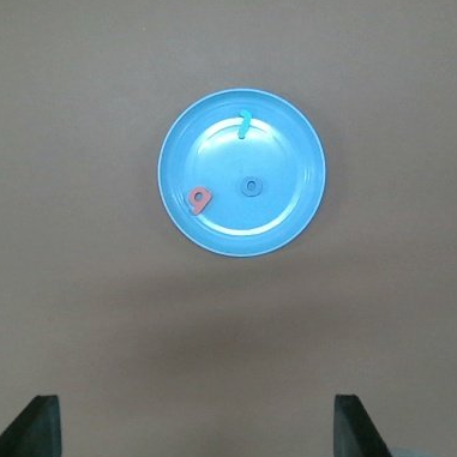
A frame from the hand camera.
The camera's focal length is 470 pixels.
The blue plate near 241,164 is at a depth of 56.6 cm.
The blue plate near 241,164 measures 19.6 cm across.
